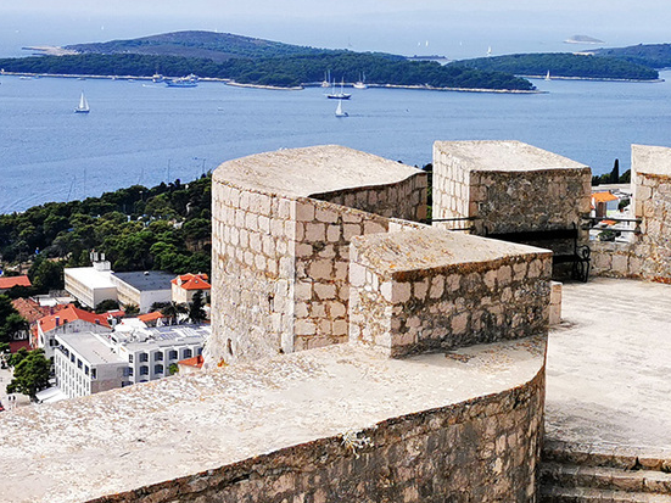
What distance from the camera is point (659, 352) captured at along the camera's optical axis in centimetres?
1295

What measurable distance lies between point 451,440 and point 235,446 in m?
1.56

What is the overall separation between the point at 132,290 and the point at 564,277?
5386 cm

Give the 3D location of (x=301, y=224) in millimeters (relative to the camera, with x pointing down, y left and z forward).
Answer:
(-215, 264, 11454)

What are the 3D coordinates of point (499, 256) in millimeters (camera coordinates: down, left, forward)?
(32, -1219, 10092)

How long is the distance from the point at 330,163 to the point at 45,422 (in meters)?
6.72

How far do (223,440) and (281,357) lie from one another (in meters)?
1.94

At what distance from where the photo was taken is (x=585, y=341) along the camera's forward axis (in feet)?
43.9

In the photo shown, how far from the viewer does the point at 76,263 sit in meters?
81.3

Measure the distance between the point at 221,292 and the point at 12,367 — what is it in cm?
5551

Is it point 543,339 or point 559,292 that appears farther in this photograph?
point 559,292

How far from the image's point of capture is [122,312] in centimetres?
6739

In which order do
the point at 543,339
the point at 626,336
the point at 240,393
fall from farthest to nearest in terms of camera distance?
the point at 626,336
the point at 543,339
the point at 240,393

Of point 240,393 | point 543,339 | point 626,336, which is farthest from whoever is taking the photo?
point 626,336

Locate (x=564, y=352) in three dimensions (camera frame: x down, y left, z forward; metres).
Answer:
(0.96, -2.18, 12.85)

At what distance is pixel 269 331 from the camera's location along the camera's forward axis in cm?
1214

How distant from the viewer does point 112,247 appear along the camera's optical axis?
79.5m

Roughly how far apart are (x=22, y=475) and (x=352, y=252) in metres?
3.61

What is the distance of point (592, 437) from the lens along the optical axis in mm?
10189

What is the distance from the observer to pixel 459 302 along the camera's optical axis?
9.78 metres

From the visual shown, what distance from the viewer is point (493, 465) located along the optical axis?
8.68 metres

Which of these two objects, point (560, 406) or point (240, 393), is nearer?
point (240, 393)
